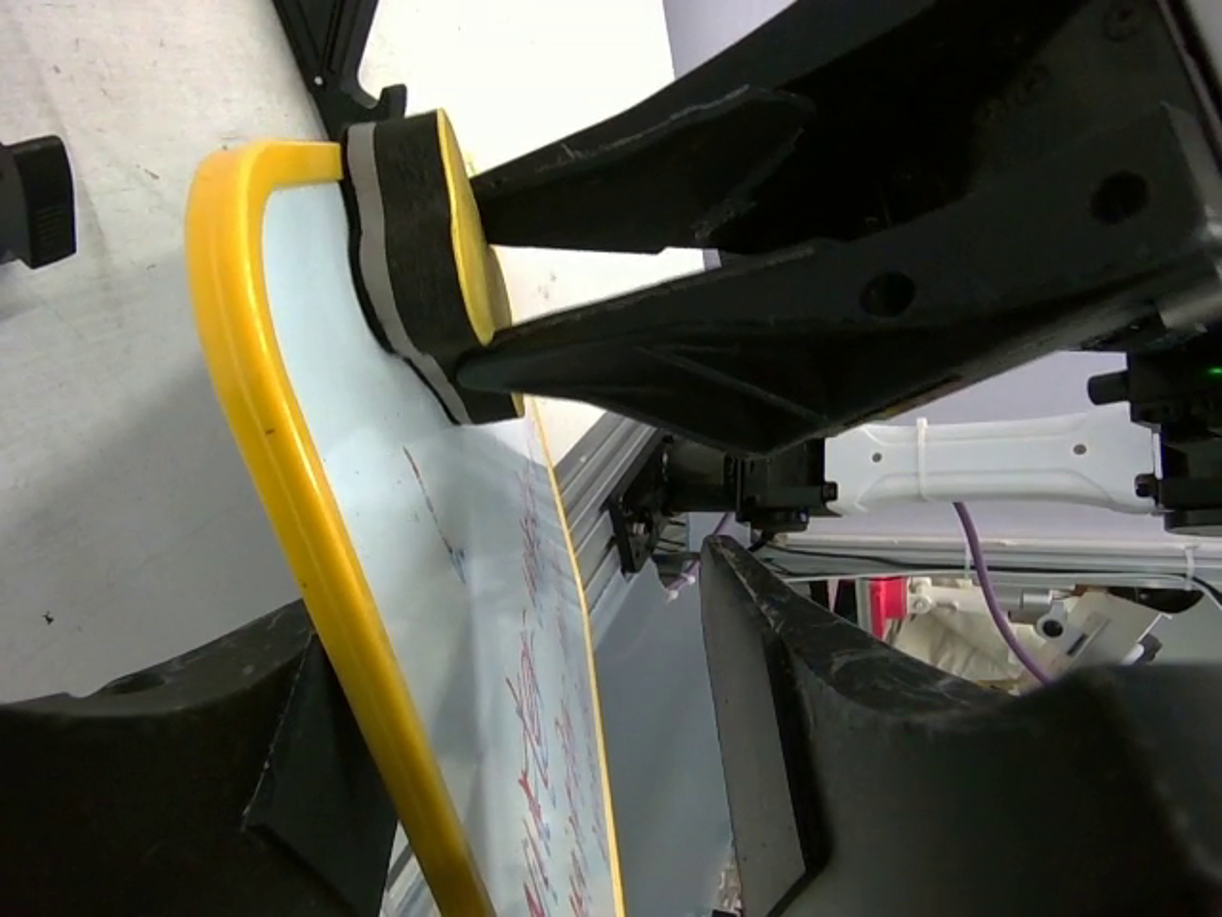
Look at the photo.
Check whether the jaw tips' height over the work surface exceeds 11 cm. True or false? True.
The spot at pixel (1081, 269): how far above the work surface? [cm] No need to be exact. 24 cm.
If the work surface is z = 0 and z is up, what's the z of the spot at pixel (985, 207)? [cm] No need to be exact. 23 cm.
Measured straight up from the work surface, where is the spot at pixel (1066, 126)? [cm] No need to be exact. 25 cm.
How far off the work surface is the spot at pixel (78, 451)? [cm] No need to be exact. 0 cm.
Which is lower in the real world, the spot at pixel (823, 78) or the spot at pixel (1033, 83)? The spot at pixel (823, 78).
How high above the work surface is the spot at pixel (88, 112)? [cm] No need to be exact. 0 cm.
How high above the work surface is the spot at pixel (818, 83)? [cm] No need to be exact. 21 cm.
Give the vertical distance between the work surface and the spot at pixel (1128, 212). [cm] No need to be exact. 25 cm.
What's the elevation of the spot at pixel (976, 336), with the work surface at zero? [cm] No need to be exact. 23 cm.
